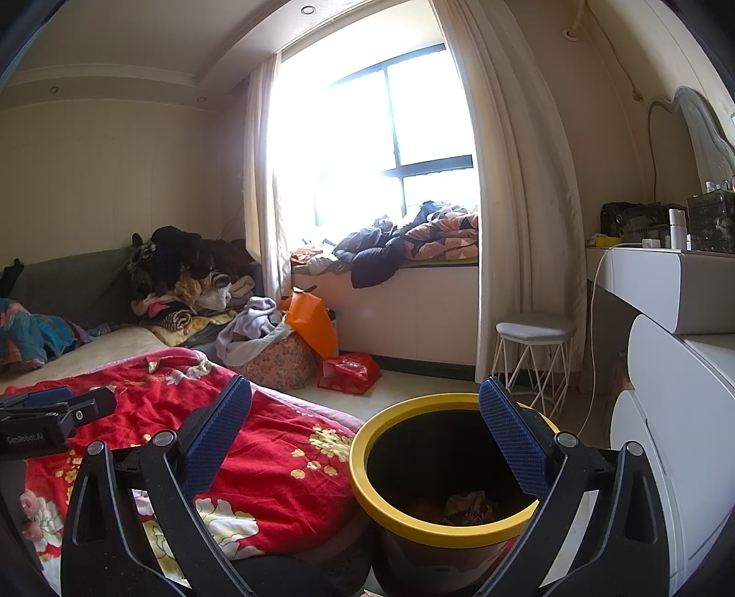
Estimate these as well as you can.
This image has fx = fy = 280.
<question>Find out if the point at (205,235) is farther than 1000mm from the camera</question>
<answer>yes</answer>
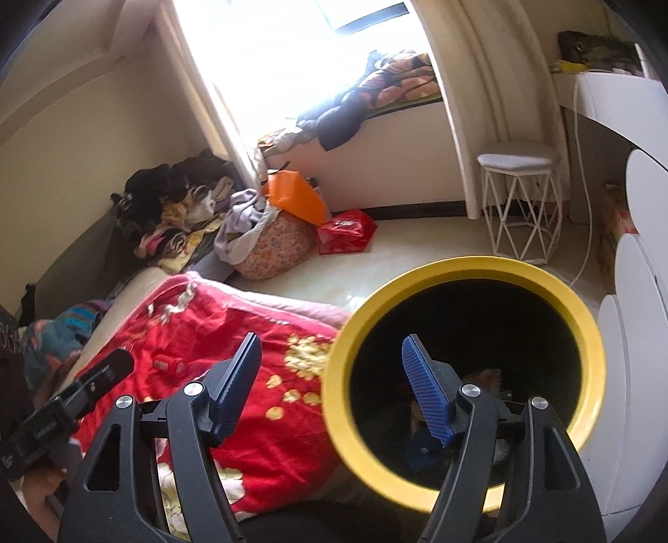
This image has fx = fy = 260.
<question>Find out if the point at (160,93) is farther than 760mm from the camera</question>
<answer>yes</answer>
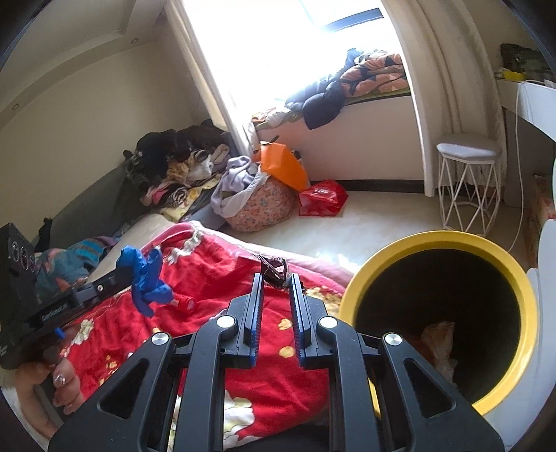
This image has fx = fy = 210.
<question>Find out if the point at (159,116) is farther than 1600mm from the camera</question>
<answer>yes</answer>
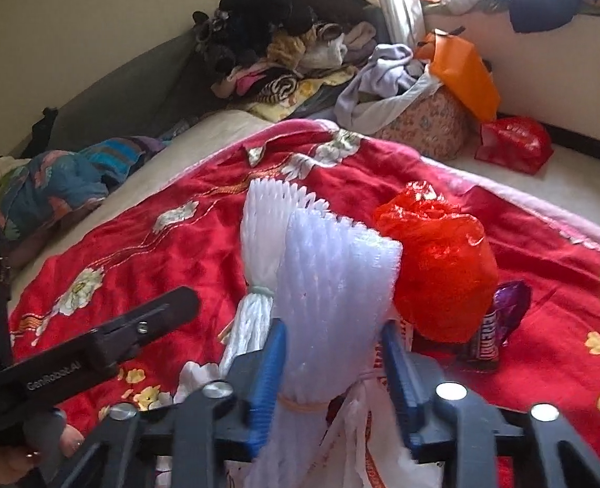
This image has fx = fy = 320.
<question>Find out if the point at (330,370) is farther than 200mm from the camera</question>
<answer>no</answer>
